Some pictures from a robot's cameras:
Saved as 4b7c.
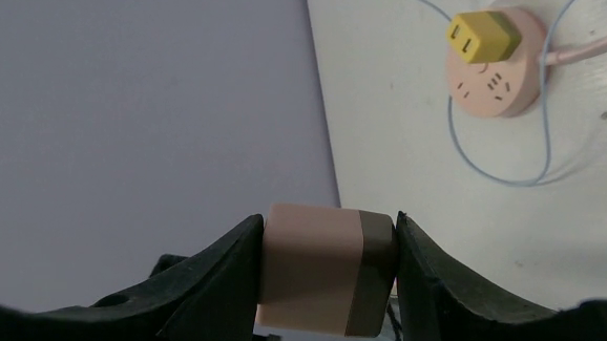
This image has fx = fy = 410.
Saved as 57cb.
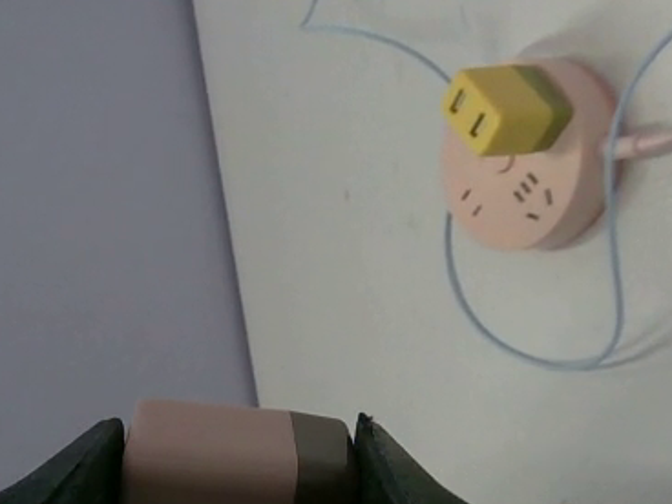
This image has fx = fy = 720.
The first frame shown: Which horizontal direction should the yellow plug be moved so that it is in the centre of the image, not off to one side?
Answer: left
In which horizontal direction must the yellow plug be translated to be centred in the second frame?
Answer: left
